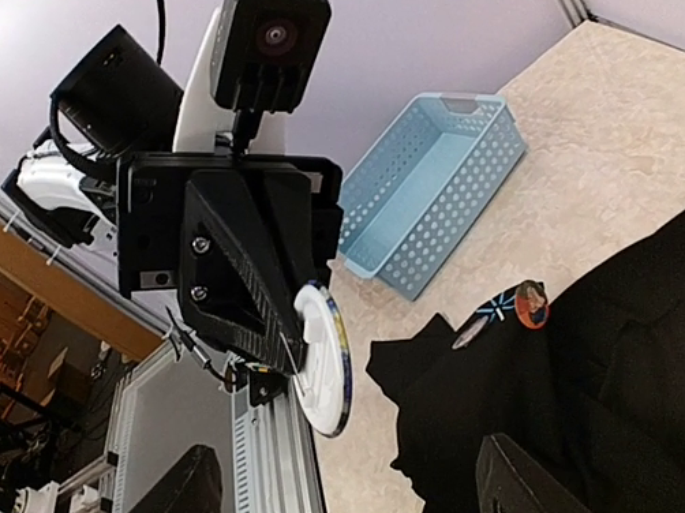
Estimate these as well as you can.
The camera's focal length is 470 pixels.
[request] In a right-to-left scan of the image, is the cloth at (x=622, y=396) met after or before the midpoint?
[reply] before
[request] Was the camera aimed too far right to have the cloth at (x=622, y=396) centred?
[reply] no
